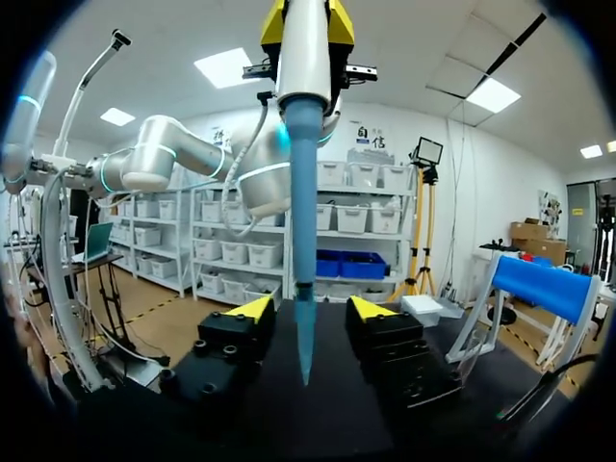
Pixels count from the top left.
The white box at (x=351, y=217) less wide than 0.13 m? no
